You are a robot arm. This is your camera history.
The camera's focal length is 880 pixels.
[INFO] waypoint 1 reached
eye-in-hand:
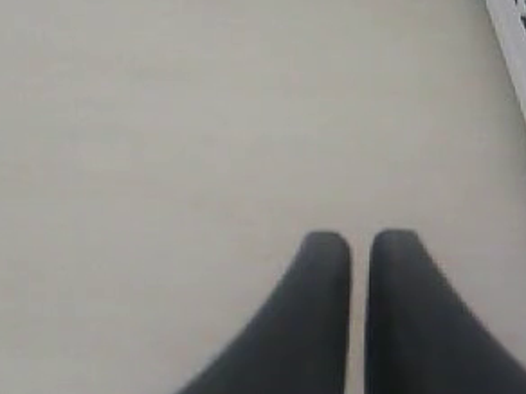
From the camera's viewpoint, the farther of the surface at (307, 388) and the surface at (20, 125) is the surface at (20, 125).
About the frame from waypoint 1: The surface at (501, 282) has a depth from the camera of 38.8 centimetres.
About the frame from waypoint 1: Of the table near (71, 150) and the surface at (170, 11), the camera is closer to the table near (71, 150).
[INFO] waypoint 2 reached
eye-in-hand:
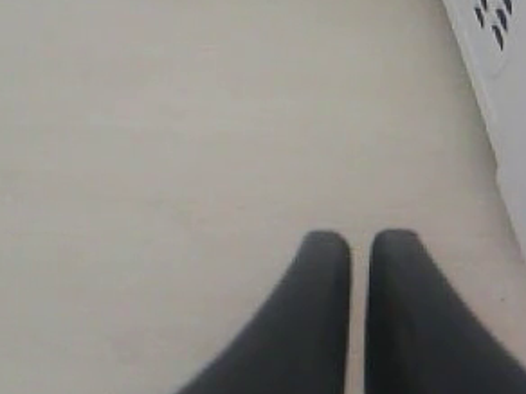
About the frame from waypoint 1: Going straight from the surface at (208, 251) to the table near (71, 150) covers 9.8 centimetres.
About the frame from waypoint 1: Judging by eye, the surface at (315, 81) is 50.9 centimetres from the camera.
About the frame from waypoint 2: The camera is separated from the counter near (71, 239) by 40.0 centimetres.
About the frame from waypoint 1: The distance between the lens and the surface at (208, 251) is 39.8 centimetres.
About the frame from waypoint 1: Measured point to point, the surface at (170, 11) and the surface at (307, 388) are 51.0 centimetres apart.
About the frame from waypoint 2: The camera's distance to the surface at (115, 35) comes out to 53.8 centimetres.
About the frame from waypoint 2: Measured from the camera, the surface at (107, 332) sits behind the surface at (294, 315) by 26.8 centimetres.
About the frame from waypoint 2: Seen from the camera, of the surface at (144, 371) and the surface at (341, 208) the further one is the surface at (341, 208).
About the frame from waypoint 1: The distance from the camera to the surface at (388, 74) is 52.1 centimetres.
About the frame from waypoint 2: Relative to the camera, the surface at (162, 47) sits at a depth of 53.0 centimetres.
